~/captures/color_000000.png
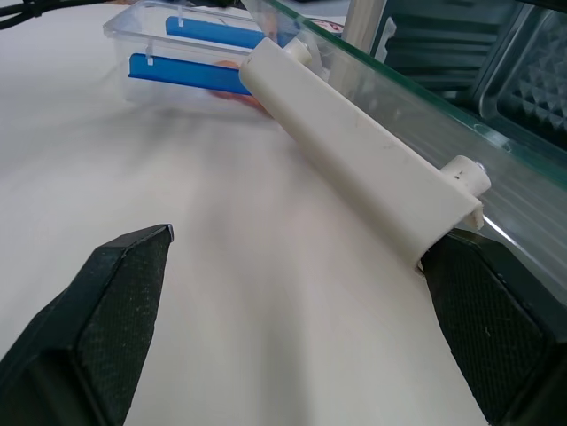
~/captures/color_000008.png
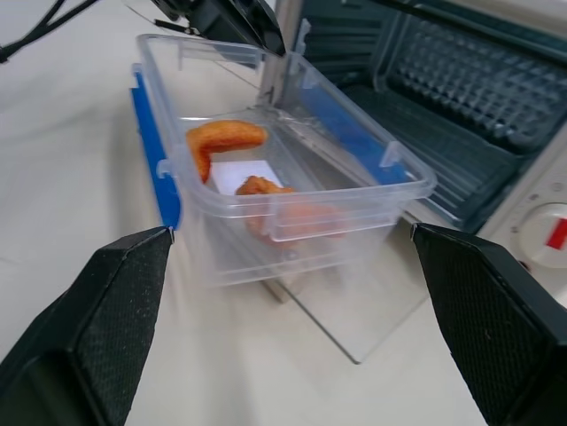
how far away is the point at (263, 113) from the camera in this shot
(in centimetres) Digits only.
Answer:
35.9
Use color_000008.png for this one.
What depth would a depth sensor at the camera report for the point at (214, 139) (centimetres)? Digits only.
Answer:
26.5
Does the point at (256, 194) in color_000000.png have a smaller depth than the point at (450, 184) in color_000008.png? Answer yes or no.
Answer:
Yes
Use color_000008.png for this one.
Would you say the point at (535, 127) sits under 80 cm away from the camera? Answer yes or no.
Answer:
Yes
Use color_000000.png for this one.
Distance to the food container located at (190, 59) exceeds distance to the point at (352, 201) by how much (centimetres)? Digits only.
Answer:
19.8
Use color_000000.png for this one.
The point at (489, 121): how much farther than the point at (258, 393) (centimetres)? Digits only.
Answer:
21.2
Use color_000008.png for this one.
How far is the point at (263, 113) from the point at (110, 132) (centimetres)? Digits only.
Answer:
15.0
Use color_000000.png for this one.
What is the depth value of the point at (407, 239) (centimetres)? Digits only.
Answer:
8.8
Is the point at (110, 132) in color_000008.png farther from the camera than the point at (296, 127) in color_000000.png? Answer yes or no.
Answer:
Yes
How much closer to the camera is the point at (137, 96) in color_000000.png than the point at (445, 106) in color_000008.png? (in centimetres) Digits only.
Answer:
7.9
